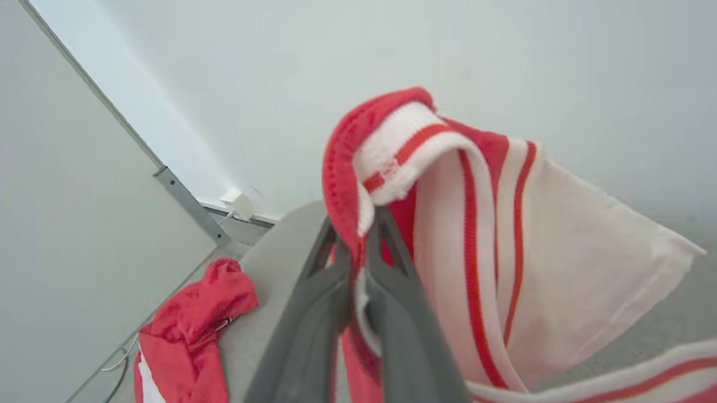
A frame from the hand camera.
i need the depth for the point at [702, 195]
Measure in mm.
About 415 mm

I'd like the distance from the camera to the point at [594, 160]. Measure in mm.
About 473 mm

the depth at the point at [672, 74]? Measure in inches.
About 14.6 in

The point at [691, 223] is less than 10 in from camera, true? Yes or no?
No

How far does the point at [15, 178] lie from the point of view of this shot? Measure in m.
About 0.753 m

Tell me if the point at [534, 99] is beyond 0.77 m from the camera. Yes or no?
No

